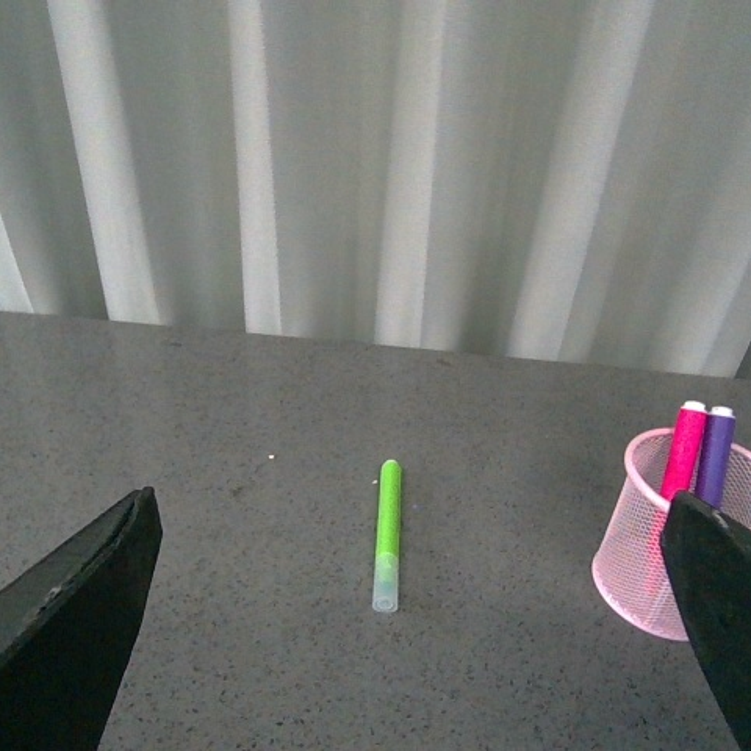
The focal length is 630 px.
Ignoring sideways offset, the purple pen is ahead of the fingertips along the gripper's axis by 21.6 centimeters.
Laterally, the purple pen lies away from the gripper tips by 20.3 centimeters right.
